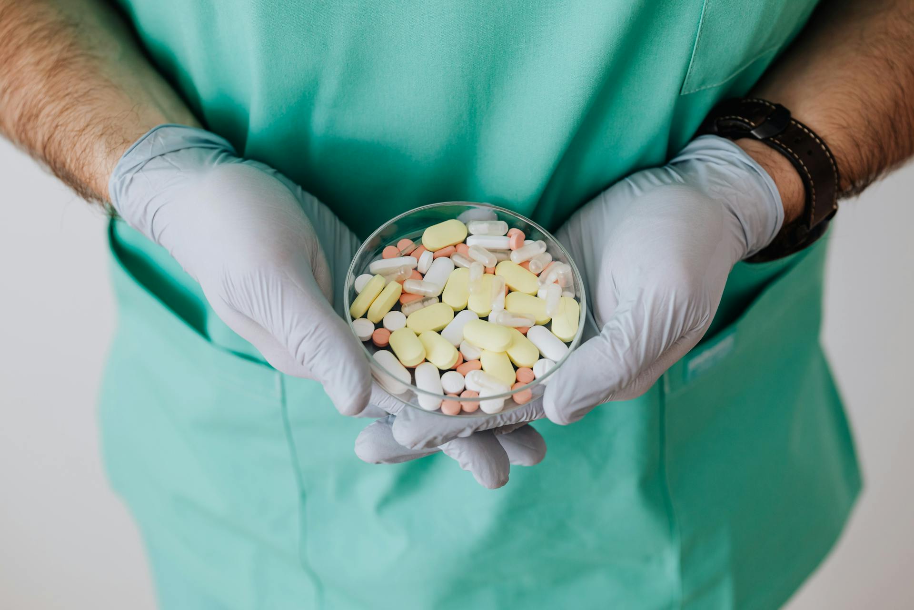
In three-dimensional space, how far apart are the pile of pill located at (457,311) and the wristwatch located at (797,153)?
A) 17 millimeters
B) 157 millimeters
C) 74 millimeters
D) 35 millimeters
B)

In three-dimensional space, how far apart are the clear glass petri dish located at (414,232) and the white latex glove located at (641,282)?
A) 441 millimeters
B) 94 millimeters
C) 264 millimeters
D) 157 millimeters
B)

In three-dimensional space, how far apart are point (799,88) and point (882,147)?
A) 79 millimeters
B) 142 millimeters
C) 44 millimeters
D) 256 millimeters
C)

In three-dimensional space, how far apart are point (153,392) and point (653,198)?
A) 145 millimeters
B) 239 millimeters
B)

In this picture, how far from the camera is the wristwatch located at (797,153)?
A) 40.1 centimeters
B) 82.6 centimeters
A)

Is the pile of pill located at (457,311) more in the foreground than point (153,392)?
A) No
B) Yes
B)

